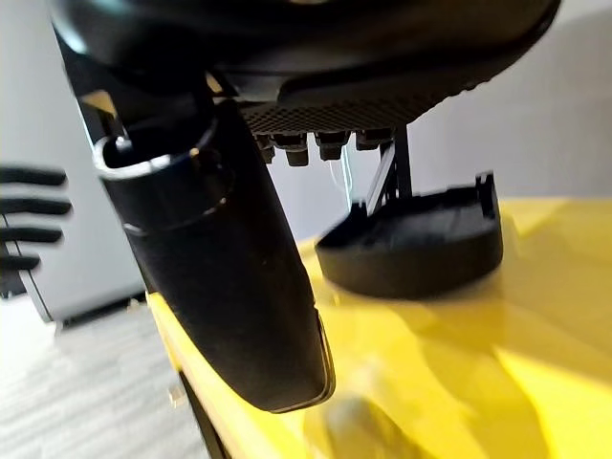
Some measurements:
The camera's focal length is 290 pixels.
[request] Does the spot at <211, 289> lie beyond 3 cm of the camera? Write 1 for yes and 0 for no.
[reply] 1
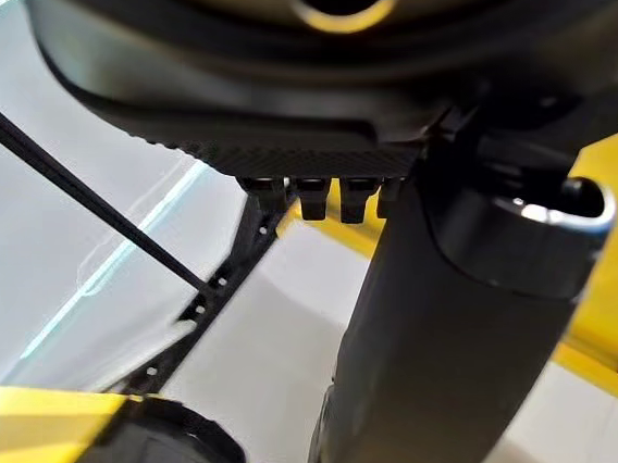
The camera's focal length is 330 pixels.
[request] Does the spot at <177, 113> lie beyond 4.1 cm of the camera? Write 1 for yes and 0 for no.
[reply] 1
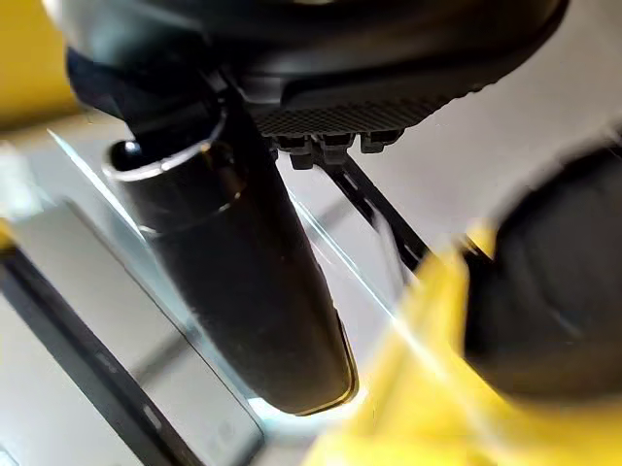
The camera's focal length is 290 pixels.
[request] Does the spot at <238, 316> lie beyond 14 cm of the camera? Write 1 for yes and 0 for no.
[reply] 0
